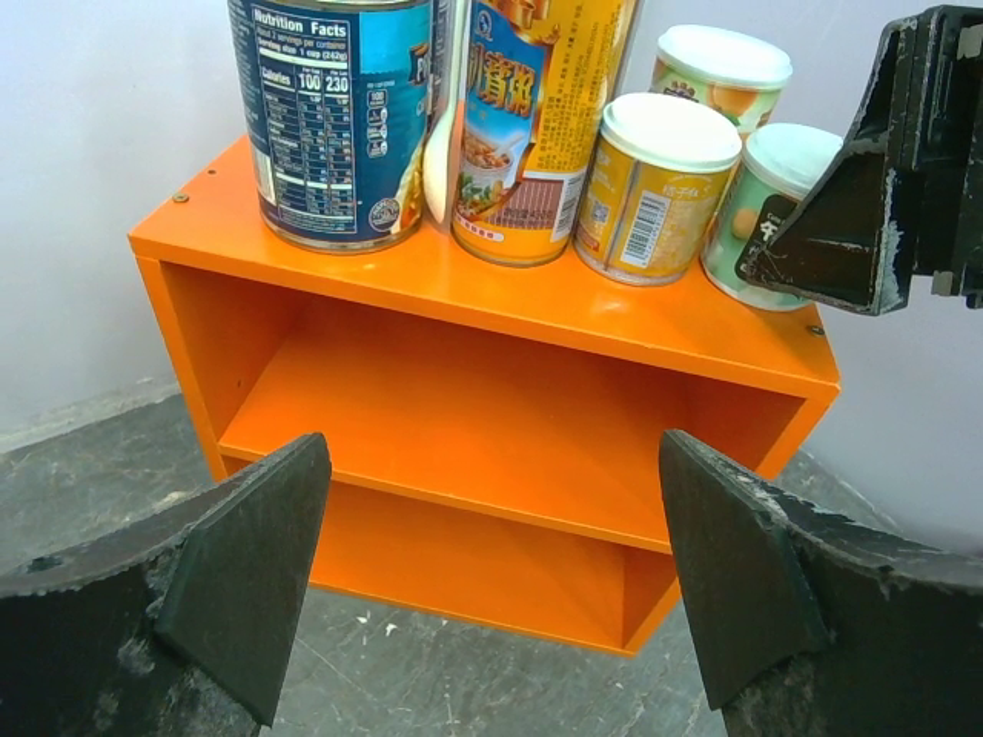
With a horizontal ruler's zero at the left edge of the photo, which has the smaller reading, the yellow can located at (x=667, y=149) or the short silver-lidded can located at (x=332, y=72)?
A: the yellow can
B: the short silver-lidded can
B
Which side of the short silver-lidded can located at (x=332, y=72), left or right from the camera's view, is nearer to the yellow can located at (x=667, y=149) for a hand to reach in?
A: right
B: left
A
